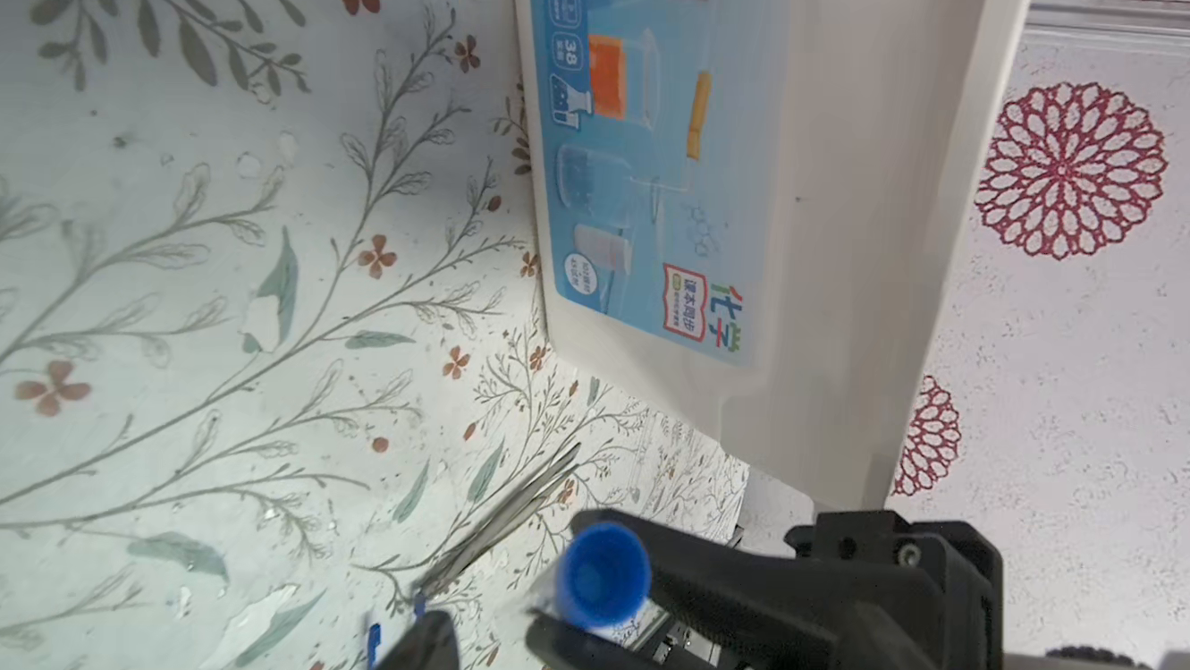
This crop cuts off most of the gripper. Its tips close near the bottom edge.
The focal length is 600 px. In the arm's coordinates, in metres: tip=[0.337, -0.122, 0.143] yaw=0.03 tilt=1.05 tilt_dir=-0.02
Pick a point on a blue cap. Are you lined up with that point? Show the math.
Blue cap: at (598, 580)
Spot straight below the gripper: (166, 363)
Error right in the picture ≈ 0.008 m
Error up in the picture ≈ -0.005 m
Picture right, in the arm's axes = (cos(yaw), sin(yaw)) = (cos(0.03), sin(0.03)) = (1.000, 0.030)
Picture up, in the arm's axes = (-sin(yaw), cos(yaw)) = (-0.030, 1.000)
Move = error right × picture right + error up × picture up = 0.008 × (1.000, 0.030) + (-0.005) × (-0.030, 1.000) = (0.008, -0.005) m
Target = tip + move = (0.337, -0.122) + (0.008, -0.005) = (0.345, -0.127) m
Length of the move = √(0.008² + (-0.005)²) = 0.009 m
Lined up (within 0.02 m)? 0.009 < 0.02, so yes
